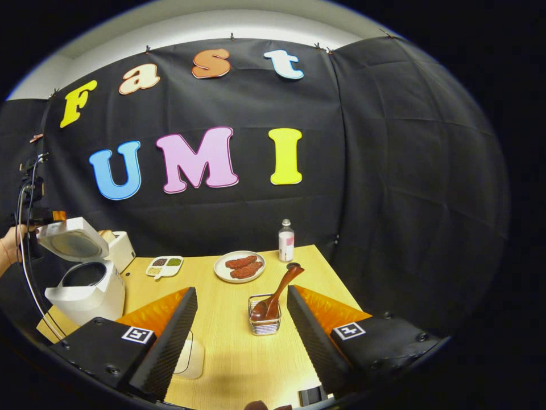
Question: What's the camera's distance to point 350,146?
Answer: 87.7 cm

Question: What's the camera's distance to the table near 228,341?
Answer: 32.0 cm

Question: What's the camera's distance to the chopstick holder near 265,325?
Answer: 33.1 cm

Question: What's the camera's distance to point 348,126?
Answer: 86.3 cm

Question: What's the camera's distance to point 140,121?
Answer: 59.8 cm

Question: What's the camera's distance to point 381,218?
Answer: 78.0 cm

